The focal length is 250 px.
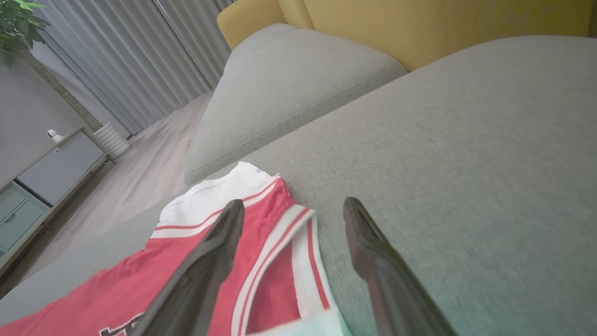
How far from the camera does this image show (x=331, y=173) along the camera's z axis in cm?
23.2

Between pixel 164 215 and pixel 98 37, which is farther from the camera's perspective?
pixel 98 37

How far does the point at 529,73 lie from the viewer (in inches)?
9.31

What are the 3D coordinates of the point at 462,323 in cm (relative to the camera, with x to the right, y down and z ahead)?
(7.7, 7.3, 11.1)

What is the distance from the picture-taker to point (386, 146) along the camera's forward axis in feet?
0.758

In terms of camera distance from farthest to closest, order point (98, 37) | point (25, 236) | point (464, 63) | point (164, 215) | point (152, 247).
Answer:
point (98, 37)
point (25, 236)
point (464, 63)
point (164, 215)
point (152, 247)

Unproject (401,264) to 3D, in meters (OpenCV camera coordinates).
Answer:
(0.030, 0.028, 0.072)

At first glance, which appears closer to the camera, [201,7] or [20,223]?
[20,223]

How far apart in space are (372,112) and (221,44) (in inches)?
138.06

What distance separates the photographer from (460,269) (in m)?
0.128

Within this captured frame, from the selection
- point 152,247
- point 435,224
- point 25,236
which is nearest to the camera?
point 435,224

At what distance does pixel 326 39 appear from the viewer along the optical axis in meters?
0.807

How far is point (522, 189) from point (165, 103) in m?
4.019

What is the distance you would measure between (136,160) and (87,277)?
2.445m

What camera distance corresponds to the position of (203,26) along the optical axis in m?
3.134

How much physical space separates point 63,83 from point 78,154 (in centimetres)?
128.7

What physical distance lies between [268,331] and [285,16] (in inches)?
103.15

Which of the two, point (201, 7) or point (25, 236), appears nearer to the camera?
point (25, 236)

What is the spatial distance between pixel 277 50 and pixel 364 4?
1.523 feet

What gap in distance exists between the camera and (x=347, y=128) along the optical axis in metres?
0.291

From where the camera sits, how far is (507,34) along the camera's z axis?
0.410 m

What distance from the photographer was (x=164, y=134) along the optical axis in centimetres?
268.6

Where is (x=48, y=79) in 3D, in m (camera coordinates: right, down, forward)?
(-2.635, -0.945, 2.485)
